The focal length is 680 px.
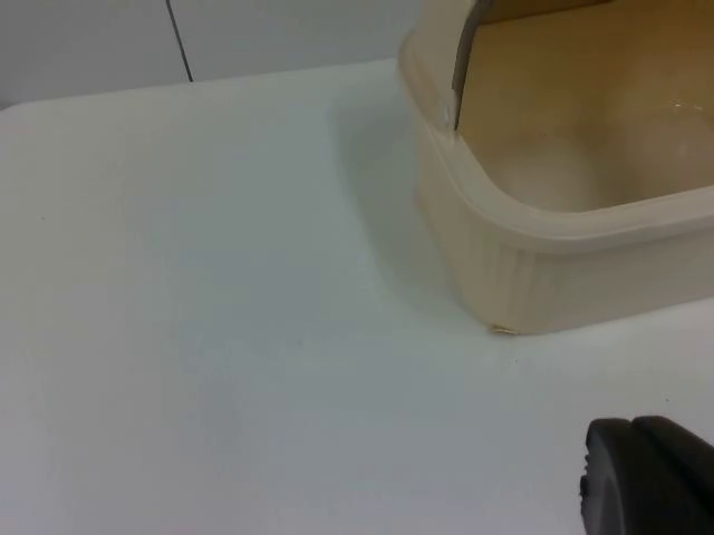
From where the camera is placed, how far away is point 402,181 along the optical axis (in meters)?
0.621

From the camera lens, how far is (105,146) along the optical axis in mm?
667

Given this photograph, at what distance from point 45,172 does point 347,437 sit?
1.307 feet

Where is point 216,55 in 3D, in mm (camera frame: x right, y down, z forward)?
(-149, -231, 708)

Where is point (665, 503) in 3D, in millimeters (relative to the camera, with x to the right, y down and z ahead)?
(39, 29, 88)

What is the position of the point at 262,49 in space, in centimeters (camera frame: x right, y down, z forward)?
(-10.2, -23.8, 71.1)

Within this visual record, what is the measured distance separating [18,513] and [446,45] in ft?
1.335

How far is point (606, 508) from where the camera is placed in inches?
4.20

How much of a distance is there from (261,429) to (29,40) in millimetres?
460

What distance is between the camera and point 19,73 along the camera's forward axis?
69.0 centimetres

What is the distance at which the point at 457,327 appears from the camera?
0.520 meters

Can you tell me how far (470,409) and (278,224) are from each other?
0.769 feet

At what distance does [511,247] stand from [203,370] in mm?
240

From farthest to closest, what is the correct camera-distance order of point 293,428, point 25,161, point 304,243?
point 25,161 → point 304,243 → point 293,428

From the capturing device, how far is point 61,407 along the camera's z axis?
1.615ft

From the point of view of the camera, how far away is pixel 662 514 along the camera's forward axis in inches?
3.37

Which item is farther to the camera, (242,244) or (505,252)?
(242,244)

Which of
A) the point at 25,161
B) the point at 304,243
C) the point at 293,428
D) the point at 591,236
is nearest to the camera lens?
the point at 591,236

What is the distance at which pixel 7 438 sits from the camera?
479mm

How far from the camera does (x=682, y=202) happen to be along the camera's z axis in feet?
1.387

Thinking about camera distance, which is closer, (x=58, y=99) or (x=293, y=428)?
(x=293, y=428)
